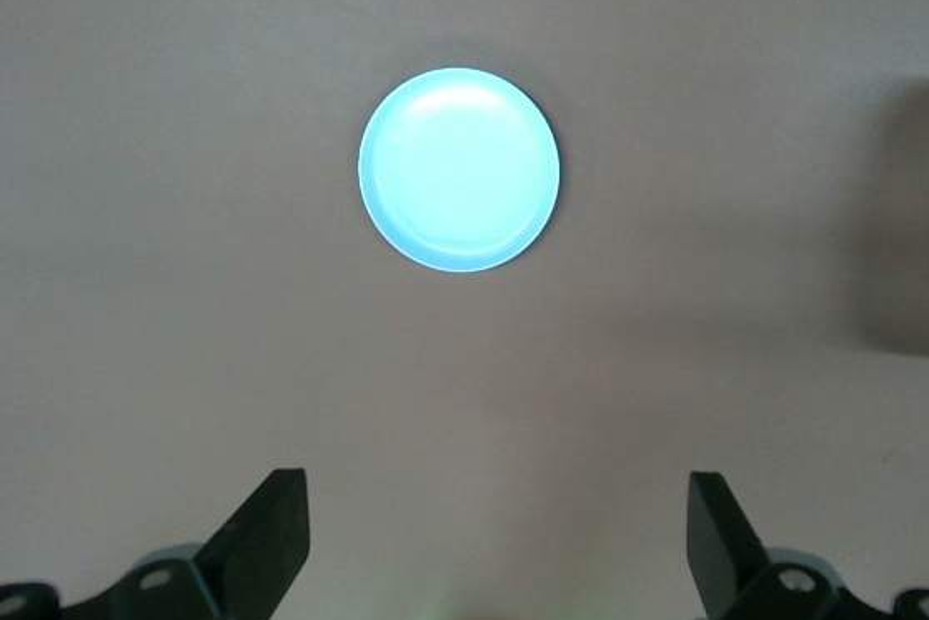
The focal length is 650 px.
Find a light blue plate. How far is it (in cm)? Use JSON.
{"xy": [457, 155], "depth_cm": 59.7}
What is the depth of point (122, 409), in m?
0.68
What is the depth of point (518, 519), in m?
0.68
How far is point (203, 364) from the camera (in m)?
0.66
